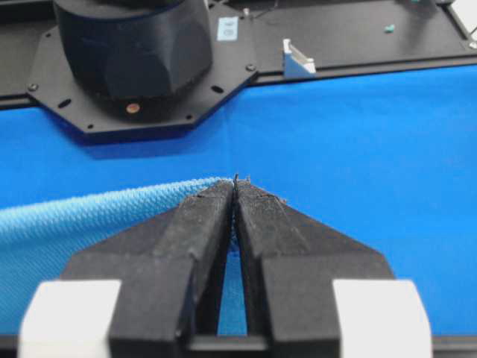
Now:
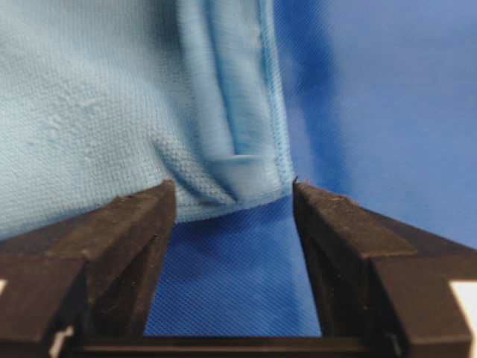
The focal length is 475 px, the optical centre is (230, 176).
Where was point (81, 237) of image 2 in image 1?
on the gripper
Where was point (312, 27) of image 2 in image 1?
out of view
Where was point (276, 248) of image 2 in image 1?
out of view
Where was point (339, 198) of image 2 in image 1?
on the gripper
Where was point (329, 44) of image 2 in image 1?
out of view
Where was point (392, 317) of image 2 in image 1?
on the gripper
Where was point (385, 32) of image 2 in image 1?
out of view
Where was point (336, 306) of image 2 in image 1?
on the gripper
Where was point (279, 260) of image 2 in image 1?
out of view
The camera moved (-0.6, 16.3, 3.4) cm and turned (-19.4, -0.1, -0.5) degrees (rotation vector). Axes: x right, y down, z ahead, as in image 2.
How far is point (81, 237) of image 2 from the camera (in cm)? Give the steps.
Match in image 1: it moves with the camera, so can't triangulate
Depth ≈ 10.4 cm
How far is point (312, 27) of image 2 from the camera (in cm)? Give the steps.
Match in image 1: out of view, so can't triangulate
Depth ≈ 22.7 cm
